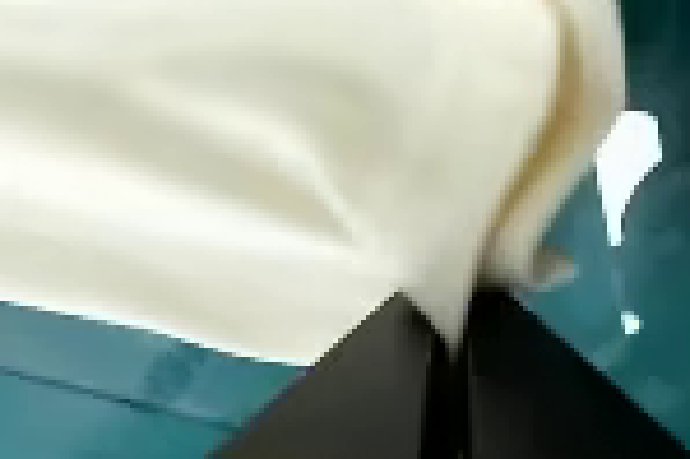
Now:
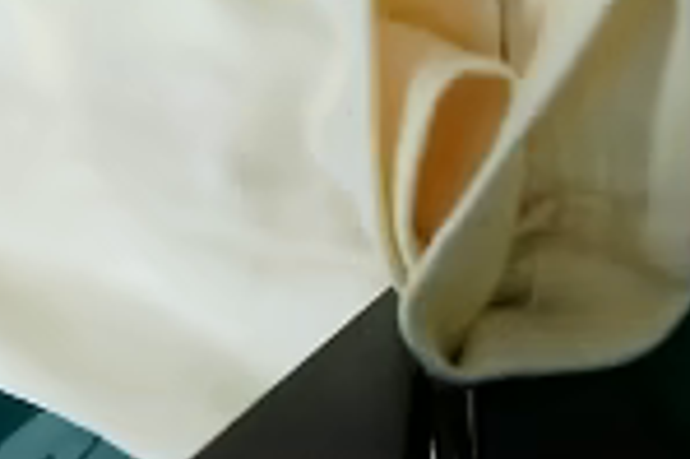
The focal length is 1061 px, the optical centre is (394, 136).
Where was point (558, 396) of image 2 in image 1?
on the gripper
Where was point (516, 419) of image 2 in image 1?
on the gripper
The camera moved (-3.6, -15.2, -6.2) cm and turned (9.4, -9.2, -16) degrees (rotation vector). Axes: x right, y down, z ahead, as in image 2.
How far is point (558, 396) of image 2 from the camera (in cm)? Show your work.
In image 1: it moves with the camera, so can't triangulate
Depth by eye ~ 11.8 cm
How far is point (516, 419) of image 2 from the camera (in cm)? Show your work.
In image 1: it moves with the camera, so can't triangulate
Depth by eye ~ 11.5 cm
